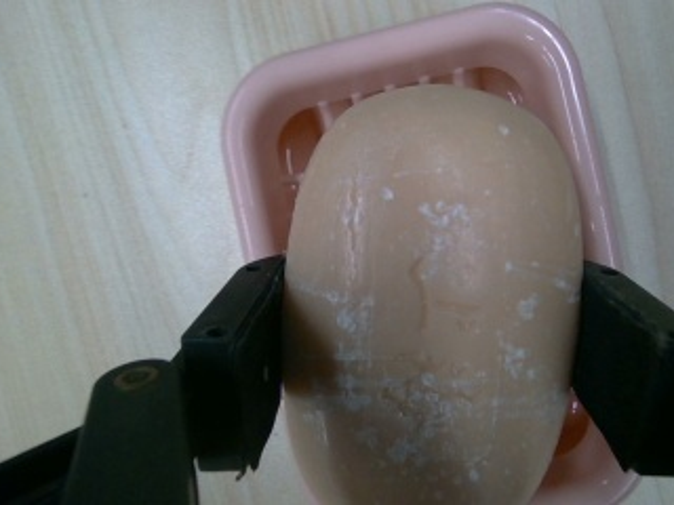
depth from camera for the pink dish at [260, 116]
[centimeters] No need to be exact. Use a full sentence.
Answer:
Measured from the camera, the pink dish at [260, 116] is 11 cm away.
I need to know which of pixel [472, 66] and pixel [375, 365] is farther from the camera. Use a full sentence.
Answer:
Given pixel [472, 66] and pixel [375, 365], the farther one from the lens is pixel [472, 66].
Depth reading at the soap at [432, 306]? [centimeters] No need to be exact. Use a full sentence.
Answer:
The soap at [432, 306] sits 7 cm from the camera.
How far away does pixel [350, 291] sit from the point where this was shot? [centimeters] No need to be exact. Use a full sentence.
Answer:
The estimated depth of pixel [350, 291] from the camera is 7 cm.
what depth is pixel [76, 215] at
[centimeters] No need to be exact. Use a full sentence.
Answer:
In this image, the depth of pixel [76, 215] is roughly 15 cm.
Say the depth of pixel [384, 234]. [centimeters] No need to be exact. Use a full sentence.
Answer:
The depth of pixel [384, 234] is 7 cm.
Next, the distance between pixel [350, 291] and the pink dish at [260, 116]. [centimeters] No need to be exact. Use a full sentence.
Answer:
The distance from pixel [350, 291] to the pink dish at [260, 116] is 6 cm.
